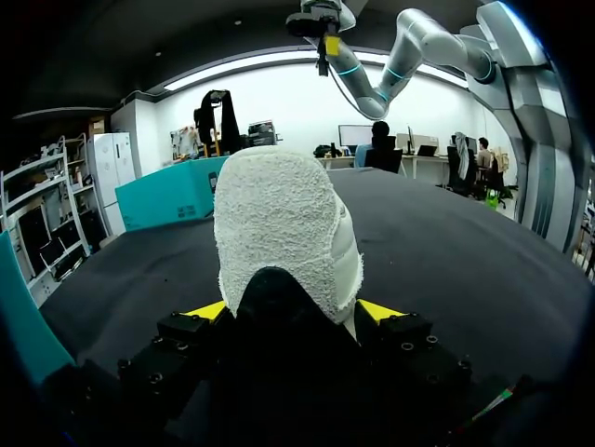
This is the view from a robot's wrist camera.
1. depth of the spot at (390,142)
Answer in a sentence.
In this image, the depth of the spot at (390,142) is roughly 184.0 centimeters.
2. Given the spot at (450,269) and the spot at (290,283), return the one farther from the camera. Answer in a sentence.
Of the spot at (450,269) and the spot at (290,283), the one sitting further away is the spot at (450,269).
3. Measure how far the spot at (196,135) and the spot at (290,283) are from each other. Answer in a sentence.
A straight line from the spot at (196,135) to the spot at (290,283) would be 367.9 centimeters long.
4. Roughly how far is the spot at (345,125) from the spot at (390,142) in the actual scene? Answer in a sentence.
The real-world distance between the spot at (345,125) and the spot at (390,142) is approximately 120.1 centimeters.
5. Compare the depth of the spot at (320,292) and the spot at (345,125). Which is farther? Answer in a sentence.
Looking at the spot at (320,292) and the spot at (345,125), the one further back is the spot at (345,125).
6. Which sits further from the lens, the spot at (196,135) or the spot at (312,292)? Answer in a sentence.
Between the spot at (312,292) and the spot at (196,135), the one lying at greater depth is the spot at (196,135).
